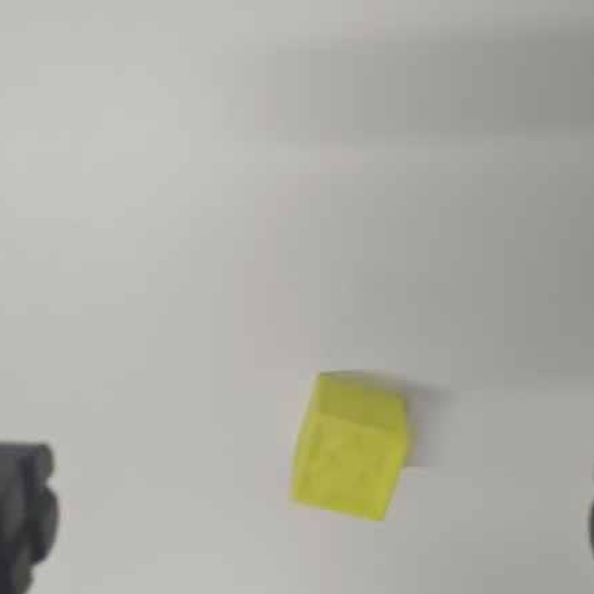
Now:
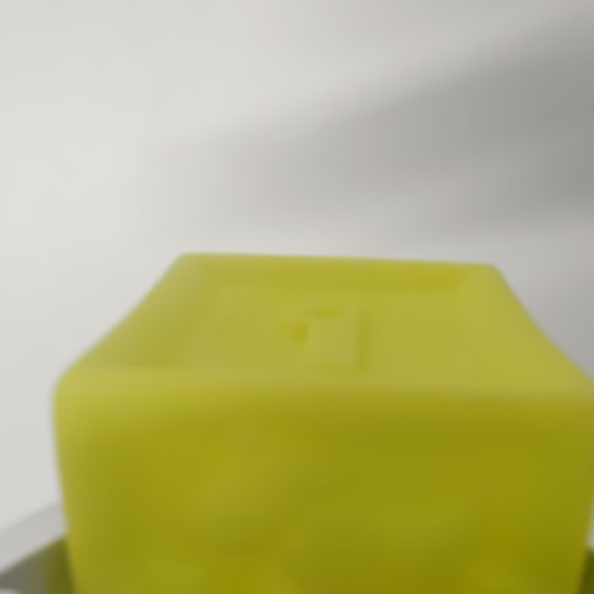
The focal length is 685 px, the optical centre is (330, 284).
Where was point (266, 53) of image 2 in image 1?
[325, 317]
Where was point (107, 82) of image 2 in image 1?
[214, 309]
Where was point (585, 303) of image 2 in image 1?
[495, 515]
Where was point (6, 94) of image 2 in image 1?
[143, 301]
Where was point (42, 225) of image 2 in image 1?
[141, 386]
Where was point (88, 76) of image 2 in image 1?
[203, 303]
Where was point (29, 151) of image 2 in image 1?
[147, 338]
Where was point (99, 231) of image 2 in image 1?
[180, 398]
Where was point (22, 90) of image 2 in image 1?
[155, 301]
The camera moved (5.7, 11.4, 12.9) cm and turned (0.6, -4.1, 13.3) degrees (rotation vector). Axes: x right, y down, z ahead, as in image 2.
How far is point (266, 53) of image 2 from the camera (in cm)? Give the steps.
Same point in image 1: (325, 317)
Lens distortion: small
With the camera's turn undone = (325, 317) rotated by (-0.6, 4.1, -13.3) degrees = (382, 319)
Disparity in y = 319 - 53 = 266 px
Pixels from centre = 319 - 284 = 35 px
Depth = (focal length * move down - pixels from centre * move ahead) / disparity = (685 * 11.4 - 35 * 12.9) / 266 = (7809 - 451.5) / 266 = 7357.5 / 266 = 27.7 cm
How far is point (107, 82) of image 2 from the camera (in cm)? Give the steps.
Same point in image 1: (214, 309)
Lens distortion: small
With the camera's turn undone = (214, 309) rotated by (-0.6, 4.1, -13.3) degrees = (273, 336)
Disparity in y = 336 - 82 = 254 px
Pixels from centre = 336 - 284 = 52 px
Depth = (focal length * move down - pixels from centre * move ahead) / disparity = (685 * 11.4 - 52 * 12.9) / 254 = (7809 - 670.8) / 254 = 7138.2 / 254 = 28.1 cm
